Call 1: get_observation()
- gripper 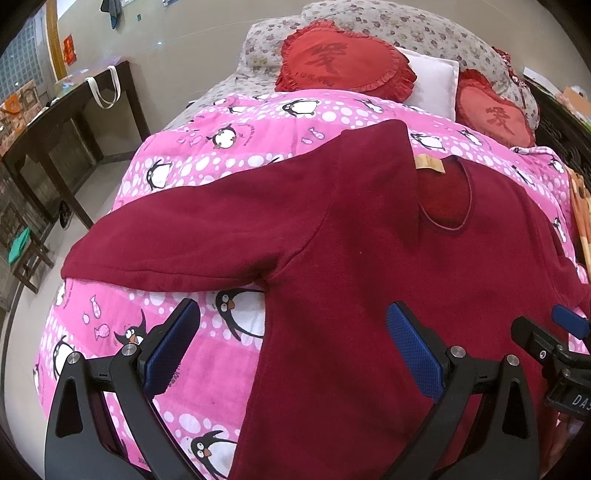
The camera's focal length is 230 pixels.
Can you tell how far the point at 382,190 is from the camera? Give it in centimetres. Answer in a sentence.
The depth is 18.3 cm.
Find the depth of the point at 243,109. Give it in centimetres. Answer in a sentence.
That's 43.4 cm.
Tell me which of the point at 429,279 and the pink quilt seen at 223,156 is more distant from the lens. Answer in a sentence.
The more distant is the pink quilt seen at 223,156.
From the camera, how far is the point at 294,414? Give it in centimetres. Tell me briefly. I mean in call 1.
Looks like 13.0 cm.
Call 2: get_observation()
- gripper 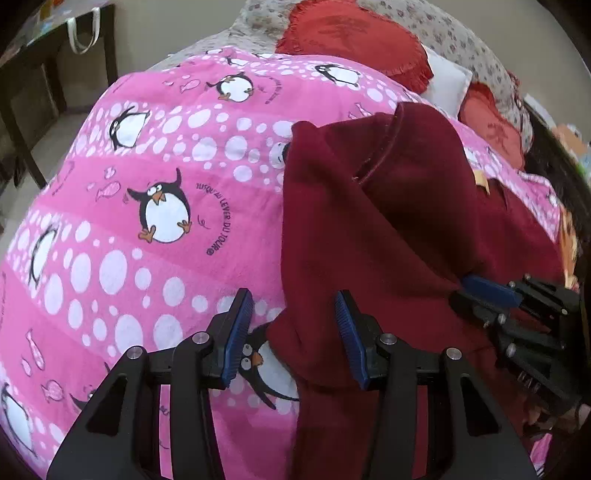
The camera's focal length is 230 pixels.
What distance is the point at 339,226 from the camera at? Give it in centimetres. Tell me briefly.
Depth: 12.7 cm.
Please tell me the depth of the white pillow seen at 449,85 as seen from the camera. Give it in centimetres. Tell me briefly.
Maybe 46.8 cm.
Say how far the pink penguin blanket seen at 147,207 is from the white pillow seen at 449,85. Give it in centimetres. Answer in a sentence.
The distance is about 80.6 cm.
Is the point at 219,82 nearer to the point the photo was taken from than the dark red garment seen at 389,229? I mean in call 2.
No
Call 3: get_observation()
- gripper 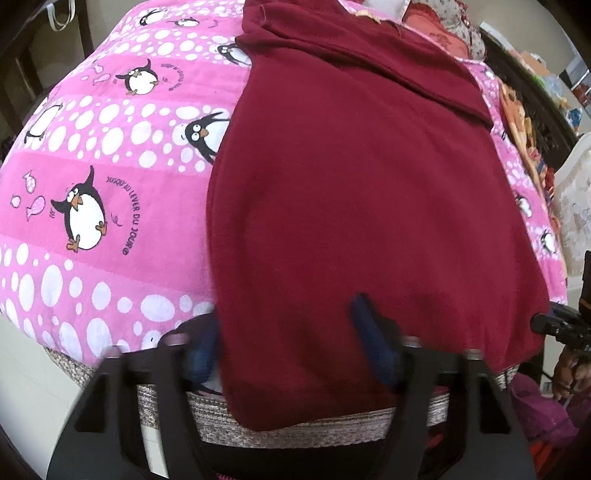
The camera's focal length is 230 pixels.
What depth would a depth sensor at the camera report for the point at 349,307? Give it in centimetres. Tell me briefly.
Close to 12.1 cm.
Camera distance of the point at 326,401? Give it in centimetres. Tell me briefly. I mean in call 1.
13.5 cm from the camera.
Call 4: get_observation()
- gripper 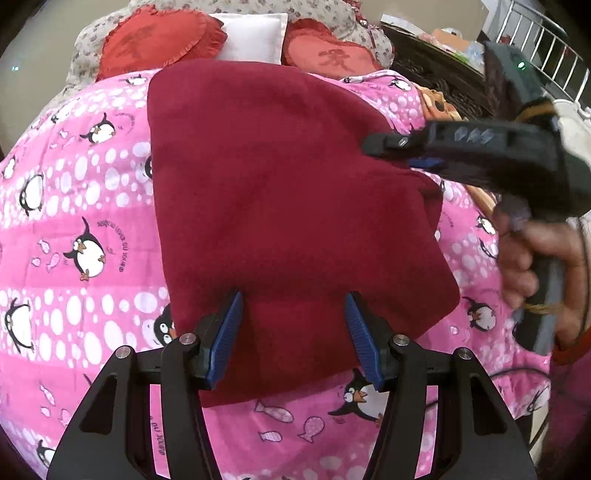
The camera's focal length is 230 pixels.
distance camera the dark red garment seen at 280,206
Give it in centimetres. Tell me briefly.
13.5 cm, roughly.
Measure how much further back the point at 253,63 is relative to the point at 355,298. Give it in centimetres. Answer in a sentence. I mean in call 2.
The point at 253,63 sits 17.8 cm further back.
